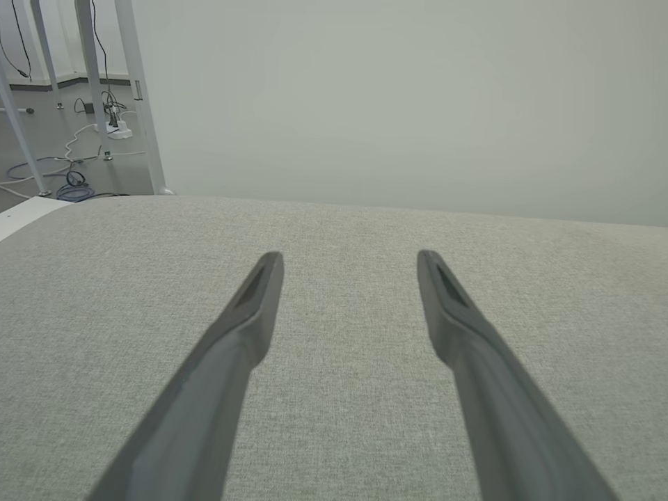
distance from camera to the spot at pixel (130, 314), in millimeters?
268
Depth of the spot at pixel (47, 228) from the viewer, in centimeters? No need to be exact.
38
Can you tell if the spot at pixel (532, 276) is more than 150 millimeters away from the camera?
yep
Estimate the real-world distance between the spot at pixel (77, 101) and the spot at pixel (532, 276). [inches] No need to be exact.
117
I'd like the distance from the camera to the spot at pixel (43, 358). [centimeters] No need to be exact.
23
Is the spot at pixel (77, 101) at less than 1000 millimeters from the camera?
nope
